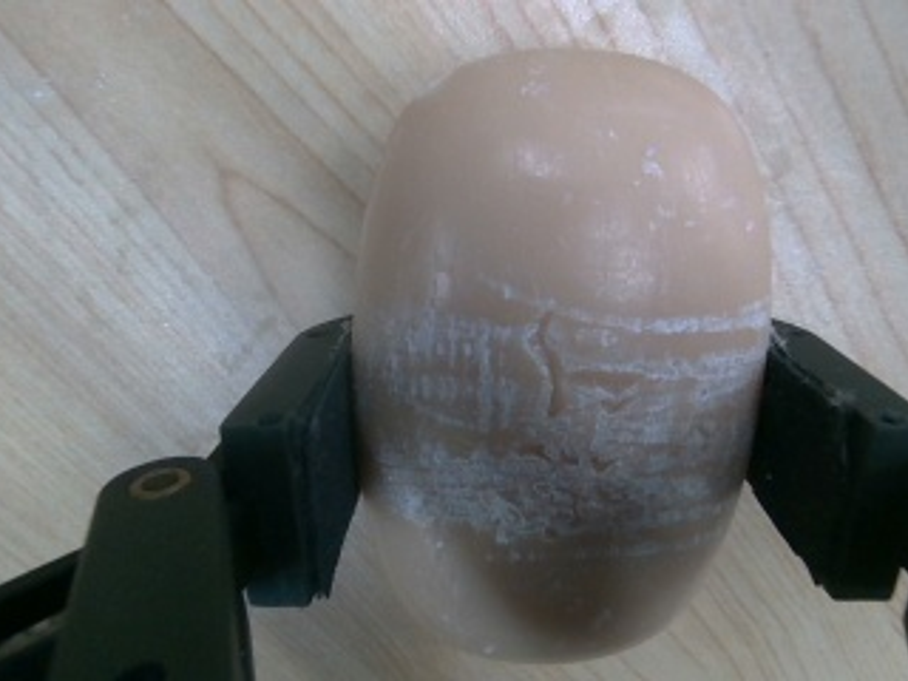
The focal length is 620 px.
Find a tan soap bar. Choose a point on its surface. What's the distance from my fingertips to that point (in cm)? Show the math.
Where the fingertips would meet: at (564, 376), depth ≈ 11.2 cm
Tan soap bar: at (566, 356), depth ≈ 6.5 cm
Forward = object depth - fingertip depth = 6.5 - 11.2 = -4.7 cm
Right of the fingertips ≈ -0.3 cm
Down from the fingertips ≈ -0.5 cm
Distance = √(forward² + right² + down²) = √((-4.7)² + (-0.3)² + (-0.5)²) = 4.7 cm
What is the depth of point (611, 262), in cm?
6.4
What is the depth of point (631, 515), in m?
0.072
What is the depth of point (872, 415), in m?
0.067
